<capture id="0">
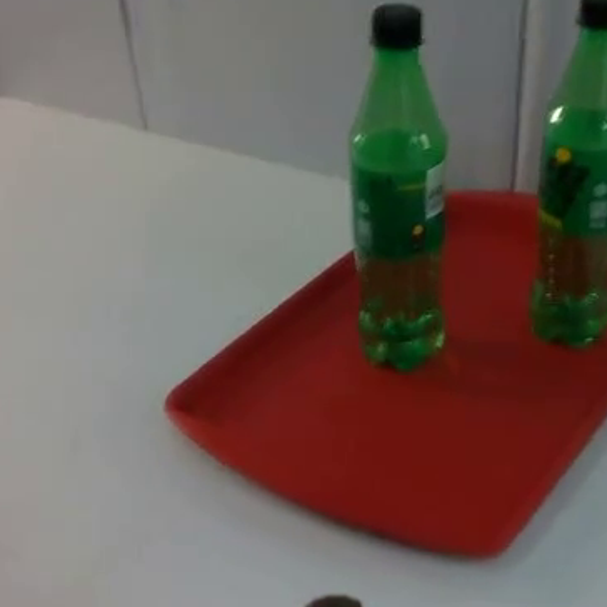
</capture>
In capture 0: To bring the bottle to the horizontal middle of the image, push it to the left.
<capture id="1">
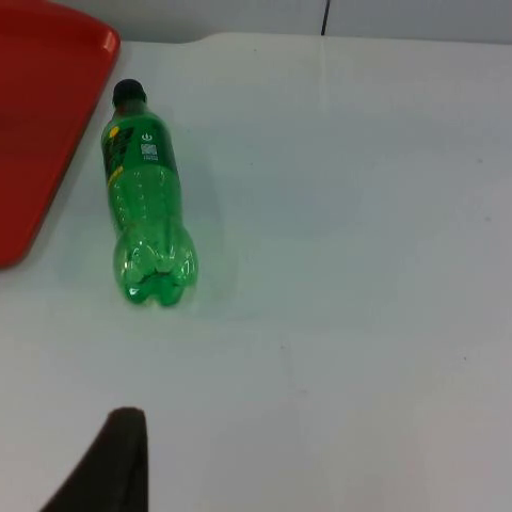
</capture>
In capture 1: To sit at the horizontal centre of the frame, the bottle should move right.
